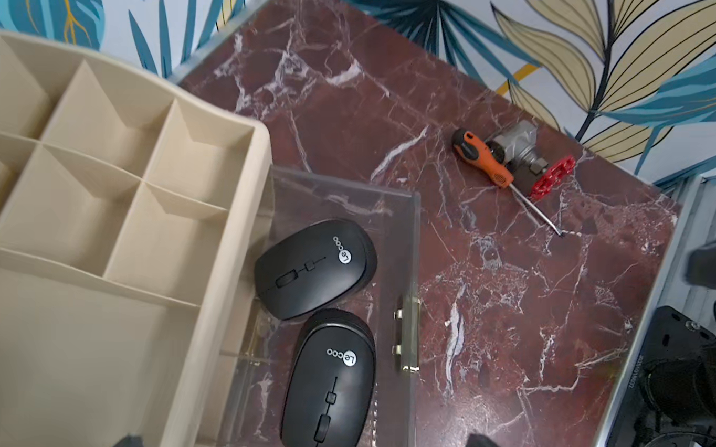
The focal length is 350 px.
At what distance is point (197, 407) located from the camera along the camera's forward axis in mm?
161

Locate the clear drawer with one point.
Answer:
(410, 264)

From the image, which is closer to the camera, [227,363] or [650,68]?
[227,363]

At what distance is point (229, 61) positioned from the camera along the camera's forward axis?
559 millimetres

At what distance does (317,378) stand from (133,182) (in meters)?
0.160

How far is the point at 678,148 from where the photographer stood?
608 millimetres

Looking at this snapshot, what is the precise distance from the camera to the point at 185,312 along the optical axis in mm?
176

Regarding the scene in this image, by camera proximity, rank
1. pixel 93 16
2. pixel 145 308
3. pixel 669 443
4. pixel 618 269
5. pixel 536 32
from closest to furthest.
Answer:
pixel 145 308 < pixel 93 16 < pixel 669 443 < pixel 618 269 < pixel 536 32

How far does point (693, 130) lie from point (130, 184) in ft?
2.336

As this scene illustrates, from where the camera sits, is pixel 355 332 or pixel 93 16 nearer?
pixel 355 332

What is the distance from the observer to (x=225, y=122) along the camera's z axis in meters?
0.211

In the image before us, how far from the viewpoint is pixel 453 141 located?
1.824ft

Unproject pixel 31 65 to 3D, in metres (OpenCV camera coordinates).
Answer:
(-0.187, -0.085, 0.181)

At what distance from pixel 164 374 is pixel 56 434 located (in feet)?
0.191

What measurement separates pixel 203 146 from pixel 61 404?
0.160 meters

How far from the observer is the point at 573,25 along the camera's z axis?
558 mm

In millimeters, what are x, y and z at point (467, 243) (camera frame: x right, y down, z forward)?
(144, 27, 509)

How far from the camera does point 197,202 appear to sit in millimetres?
189
